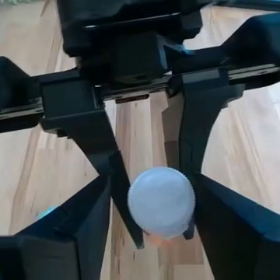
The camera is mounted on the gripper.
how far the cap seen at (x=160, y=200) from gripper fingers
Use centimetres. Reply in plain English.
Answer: The cap seen at (x=160, y=200) sits 1.1 cm from the gripper's fingertips.
